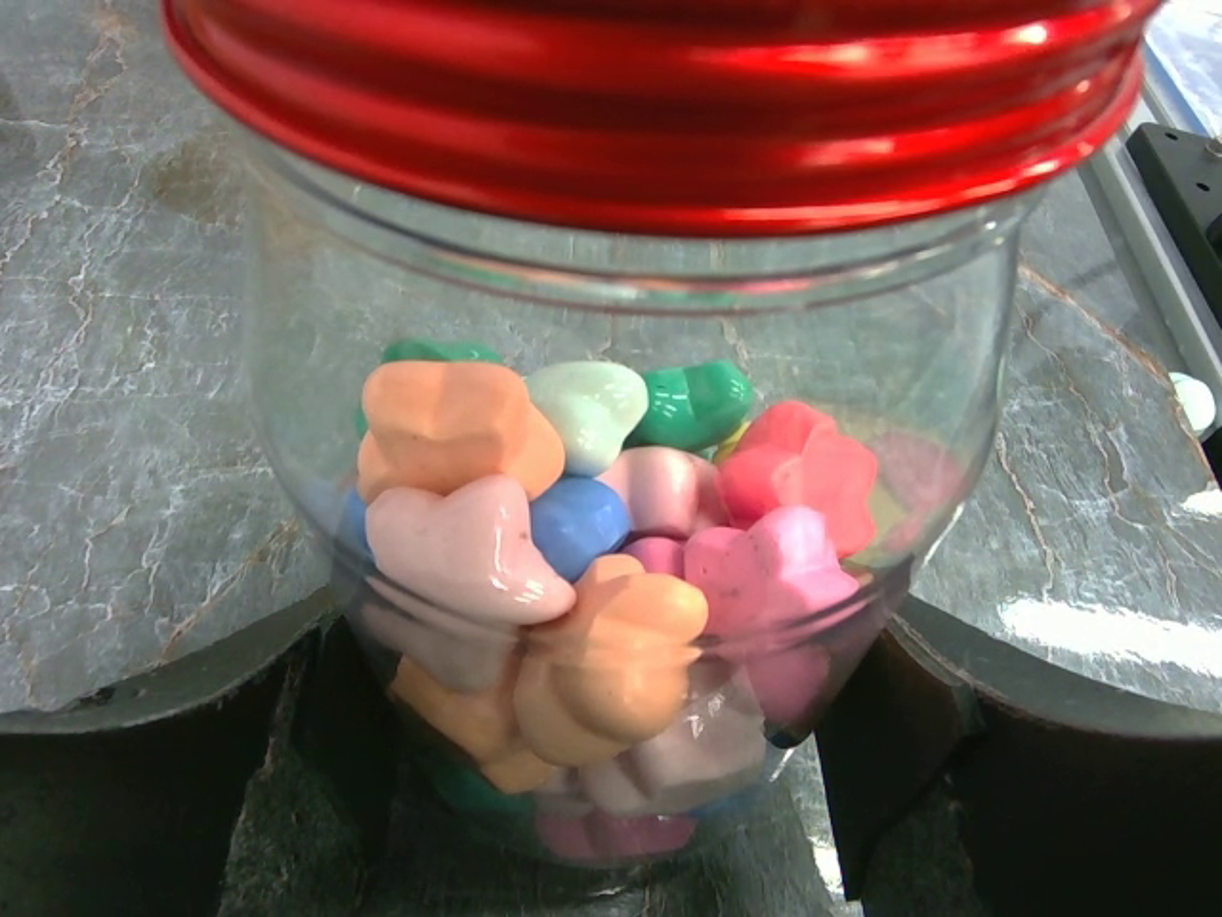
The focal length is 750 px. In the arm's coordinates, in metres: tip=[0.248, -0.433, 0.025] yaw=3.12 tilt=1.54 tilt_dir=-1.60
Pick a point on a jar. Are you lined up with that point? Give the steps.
Jar: pixel (707, 421)
Where the gripper would land if lowered vertically: (603, 590)
Offset right in the image ≈ 0.003 m
Offset up in the image ≈ -0.014 m (measured parallel to the ground, though from here the point appears above the landing spot)
Image right, in the arm's axes = (cos(yaw), sin(yaw)) = (cos(3.12), sin(3.12)) = (-1.000, 0.022)
Image up, in the arm's axes = (-sin(yaw), cos(yaw)) = (-0.022, -1.000)
Move = offset right · image right + offset up · image up = 0.003 · (-1.000, 0.022) + (-0.014) · (-0.022, -1.000) = (-0.003, 0.014) m
Goal = tip + move = (0.248, -0.433) + (-0.003, 0.014) = (0.245, -0.419) m
Length of the move = √((-0.003)² + 0.014²) = 0.014 m
Lined up (within 0.02 m)? 0.014 < 0.02, so yes
